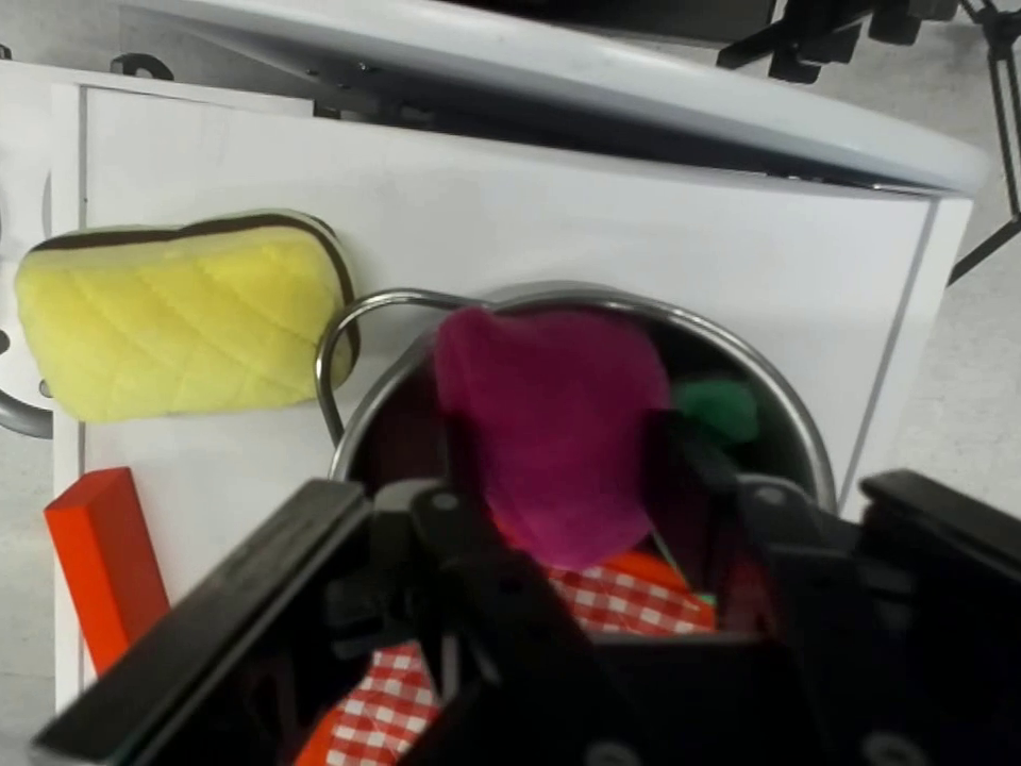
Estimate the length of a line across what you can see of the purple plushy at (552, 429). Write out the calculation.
Real size ~ 5.7 cm
Endpoints: (552, 309), (552, 567)
Size in the image = 567 - 309 = 258 px
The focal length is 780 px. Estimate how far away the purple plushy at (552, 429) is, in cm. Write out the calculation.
Distance from the camera = focal length * real size / size in the image = 780 * 5.7 / 258 = 17.2 cm
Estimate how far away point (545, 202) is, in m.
0.23
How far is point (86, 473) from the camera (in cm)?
25.5
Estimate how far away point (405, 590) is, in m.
0.12
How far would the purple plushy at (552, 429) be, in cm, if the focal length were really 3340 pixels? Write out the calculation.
Distance from the camera = focal length * real size / size in the image = 3340 * 5.7 / 258 = 73.8 cm
